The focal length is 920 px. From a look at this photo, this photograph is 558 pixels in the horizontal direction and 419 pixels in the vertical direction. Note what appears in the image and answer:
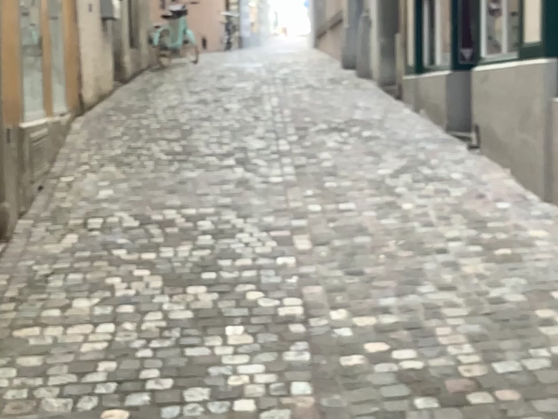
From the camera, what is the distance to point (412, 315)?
3755 mm

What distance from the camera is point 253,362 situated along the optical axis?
11.1ft

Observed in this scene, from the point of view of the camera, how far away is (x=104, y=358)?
3470 millimetres

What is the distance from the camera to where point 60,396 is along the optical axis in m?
3.18

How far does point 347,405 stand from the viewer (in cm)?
302

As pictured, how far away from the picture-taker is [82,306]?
4.03 meters

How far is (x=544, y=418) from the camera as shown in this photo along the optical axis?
2857mm

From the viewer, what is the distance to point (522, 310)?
146 inches
